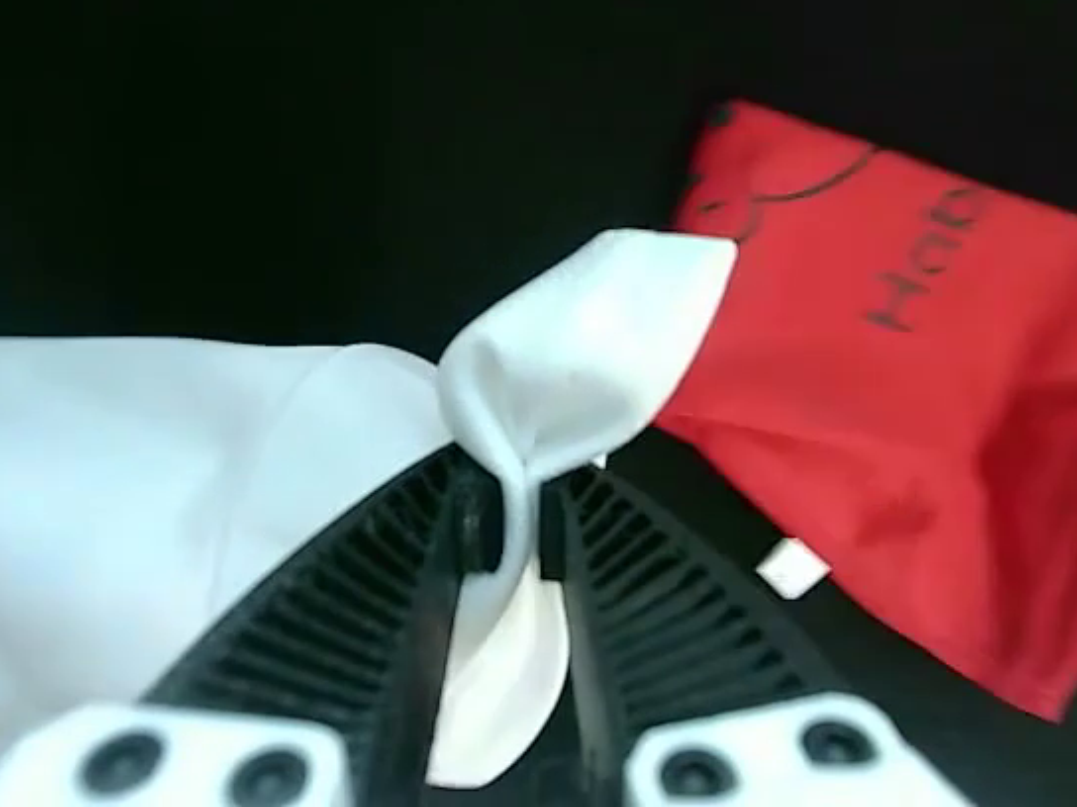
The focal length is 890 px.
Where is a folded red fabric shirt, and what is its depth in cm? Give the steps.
Pixel: (949, 430)
Endpoints: (833, 574), (988, 189)
Size in the image = sqrt((988 - 833)**2 + (574 - 189)**2) = 415 px
Actual size ~ 14.1 cm
Depth = focal length * actual size / size in the image = 890 * 14.1 / 415 = 30.2 cm
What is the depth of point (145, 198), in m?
0.284
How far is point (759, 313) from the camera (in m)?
0.286
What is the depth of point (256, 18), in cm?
29.7
